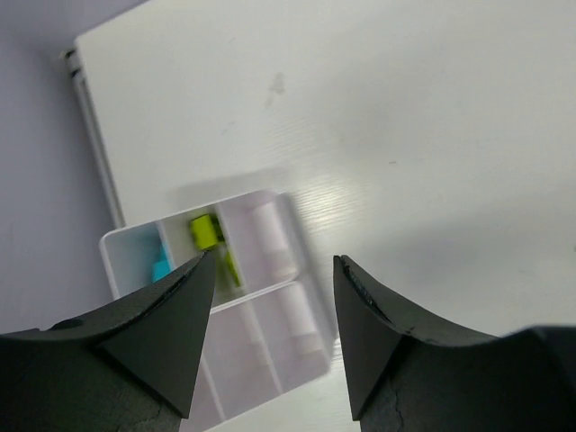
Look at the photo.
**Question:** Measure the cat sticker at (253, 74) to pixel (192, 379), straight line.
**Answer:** I can't see the cat sticker here.

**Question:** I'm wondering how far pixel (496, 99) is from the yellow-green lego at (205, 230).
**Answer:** 334 mm

